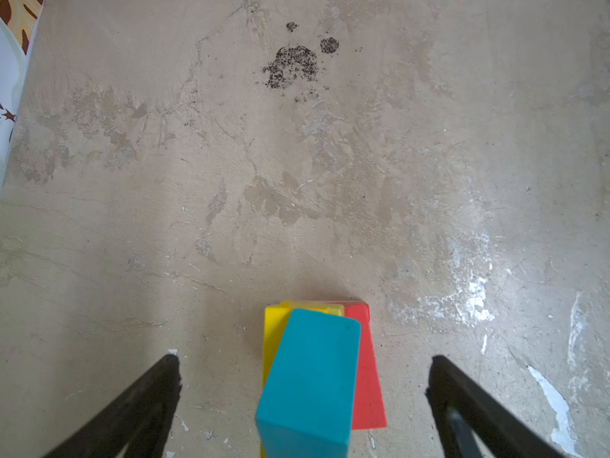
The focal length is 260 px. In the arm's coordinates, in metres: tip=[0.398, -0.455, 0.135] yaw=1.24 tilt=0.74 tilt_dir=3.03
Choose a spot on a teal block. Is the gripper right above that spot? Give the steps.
Teal block: pixel (311, 381)
Going straight down, the gripper lands at: (301, 374)
Gap right in the picture ≈ 0.003 m
Gap up in the picture ≈ -0.001 m
Picture right, in the arm's axes = (cos(yaw), sin(yaw)) = (cos(1.24), sin(1.24)) = (0.325, 0.946)
Picture up, in the arm's axes = (-sin(yaw), cos(yaw)) = (-0.946, 0.325)
Move = gap right × picture right + gap up × picture up = 0.003 × (0.325, 0.946) + (-0.001) × (-0.946, 0.325) = (0.002, 0.003) m
New position = tip + move = (0.398, -0.455) + (0.002, 0.003) = (0.400, -0.452) m
Length of the move = √(0.002² + 0.003²) = 0.004 m
Lined up (within 0.02 m)? 0.004 < 0.02, so yes
